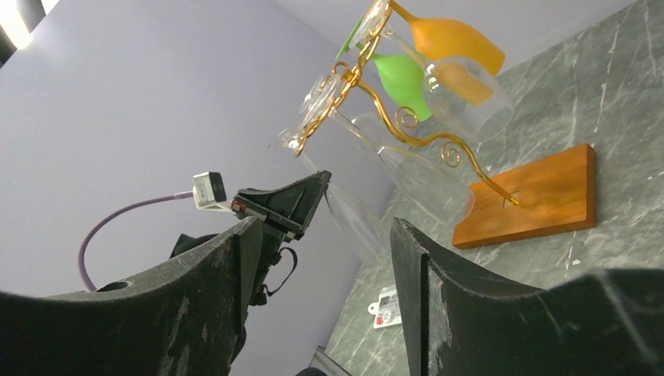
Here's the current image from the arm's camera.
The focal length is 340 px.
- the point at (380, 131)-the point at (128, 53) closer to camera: The point at (380, 131).
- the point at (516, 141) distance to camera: 0.596 m.
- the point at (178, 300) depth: 0.074 m.
